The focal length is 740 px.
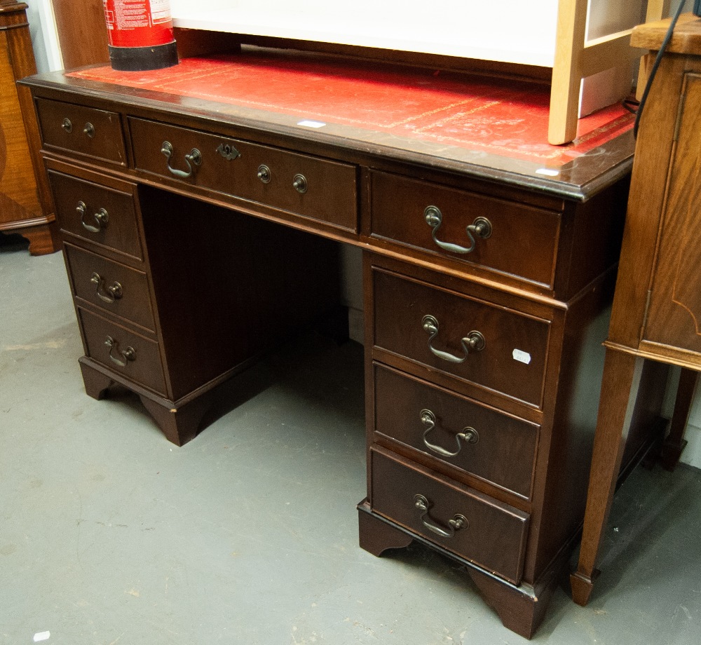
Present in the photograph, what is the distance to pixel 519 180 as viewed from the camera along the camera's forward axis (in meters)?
1.01

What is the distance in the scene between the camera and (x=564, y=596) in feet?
4.81

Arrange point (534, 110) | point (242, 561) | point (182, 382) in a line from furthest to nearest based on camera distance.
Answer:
point (182, 382) → point (242, 561) → point (534, 110)

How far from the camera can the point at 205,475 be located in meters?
1.82

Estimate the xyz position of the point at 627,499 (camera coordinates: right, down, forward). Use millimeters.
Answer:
(633, 405, 1688)

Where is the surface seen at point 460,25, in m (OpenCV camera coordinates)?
(0.23, -0.62, 1.54)

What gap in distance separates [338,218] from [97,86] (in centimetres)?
73

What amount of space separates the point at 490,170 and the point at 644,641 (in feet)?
3.05

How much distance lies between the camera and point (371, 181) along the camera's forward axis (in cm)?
119

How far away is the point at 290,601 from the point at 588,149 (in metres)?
1.01

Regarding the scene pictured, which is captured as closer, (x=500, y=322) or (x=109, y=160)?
(x=500, y=322)

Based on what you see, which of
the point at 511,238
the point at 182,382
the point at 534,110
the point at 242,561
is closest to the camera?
the point at 511,238

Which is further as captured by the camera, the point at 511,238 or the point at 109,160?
the point at 109,160

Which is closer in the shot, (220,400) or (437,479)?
(437,479)

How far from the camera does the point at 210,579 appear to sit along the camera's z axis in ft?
5.01

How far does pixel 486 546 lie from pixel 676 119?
31.5 inches

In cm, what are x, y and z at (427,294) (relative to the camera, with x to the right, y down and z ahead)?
(13, -5, 123)

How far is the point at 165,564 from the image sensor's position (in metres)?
1.57

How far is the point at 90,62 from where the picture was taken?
264 centimetres

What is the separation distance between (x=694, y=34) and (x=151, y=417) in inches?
64.1

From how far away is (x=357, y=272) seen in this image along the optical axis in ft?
7.55

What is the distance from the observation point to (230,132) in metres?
1.36

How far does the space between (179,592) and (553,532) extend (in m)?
0.75
